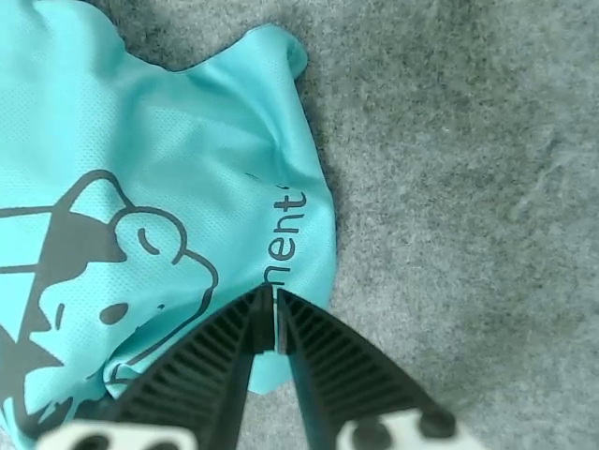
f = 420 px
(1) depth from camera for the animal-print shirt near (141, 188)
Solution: I'd estimate 6.1 inches.
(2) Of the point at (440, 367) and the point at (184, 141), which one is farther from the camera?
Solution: The point at (440, 367) is farther.
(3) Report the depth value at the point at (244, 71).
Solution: Roughly 7.3 inches from the viewpoint.
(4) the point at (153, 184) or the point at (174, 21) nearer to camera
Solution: The point at (153, 184) is nearer the lens.
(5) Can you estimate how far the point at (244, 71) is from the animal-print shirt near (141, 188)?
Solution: approx 2.8 inches
